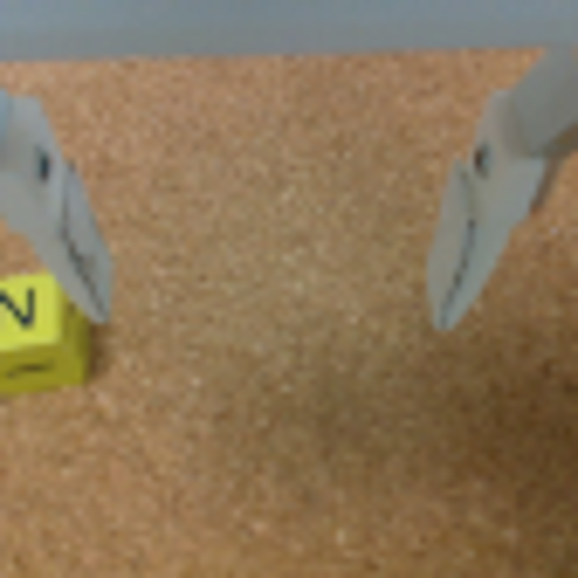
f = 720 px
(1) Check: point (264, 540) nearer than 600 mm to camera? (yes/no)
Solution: Yes
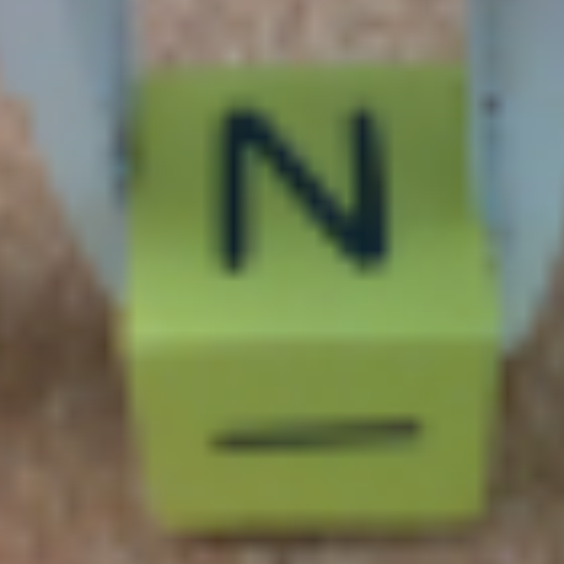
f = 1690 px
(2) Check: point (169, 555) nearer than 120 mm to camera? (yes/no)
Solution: No
